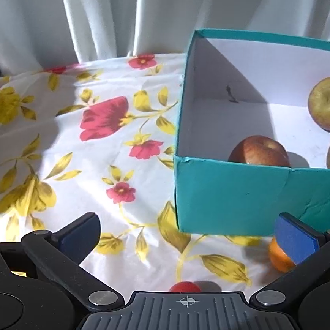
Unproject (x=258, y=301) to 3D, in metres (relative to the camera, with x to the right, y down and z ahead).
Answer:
(0.023, 0.035, 0.063)

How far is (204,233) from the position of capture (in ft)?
0.855

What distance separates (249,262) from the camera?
240 mm

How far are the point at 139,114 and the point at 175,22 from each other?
167 mm

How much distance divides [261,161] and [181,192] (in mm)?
86

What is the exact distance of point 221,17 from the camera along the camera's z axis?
413 mm

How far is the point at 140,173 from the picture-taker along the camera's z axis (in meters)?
0.313

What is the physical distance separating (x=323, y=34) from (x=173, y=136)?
1.219 feet

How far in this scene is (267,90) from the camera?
14.19 inches

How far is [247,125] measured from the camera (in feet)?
1.153

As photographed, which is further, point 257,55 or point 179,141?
point 257,55

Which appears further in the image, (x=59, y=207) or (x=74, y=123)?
(x=74, y=123)

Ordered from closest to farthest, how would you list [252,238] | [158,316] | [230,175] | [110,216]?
1. [158,316]
2. [230,175]
3. [252,238]
4. [110,216]

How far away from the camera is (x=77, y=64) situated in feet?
1.465

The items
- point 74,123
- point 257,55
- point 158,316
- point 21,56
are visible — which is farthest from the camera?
point 21,56

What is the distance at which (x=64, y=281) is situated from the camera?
71 mm

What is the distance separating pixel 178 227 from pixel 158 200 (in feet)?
0.134

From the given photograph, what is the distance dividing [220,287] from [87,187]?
0.173 meters

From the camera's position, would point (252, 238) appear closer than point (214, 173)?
No

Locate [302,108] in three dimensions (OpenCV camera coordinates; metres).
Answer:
(0.195, -0.078, 0.365)

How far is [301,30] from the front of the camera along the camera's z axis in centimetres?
43.4

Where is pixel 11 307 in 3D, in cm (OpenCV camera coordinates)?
(-3.8, 3.6, 5.7)

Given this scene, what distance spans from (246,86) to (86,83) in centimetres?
24.6
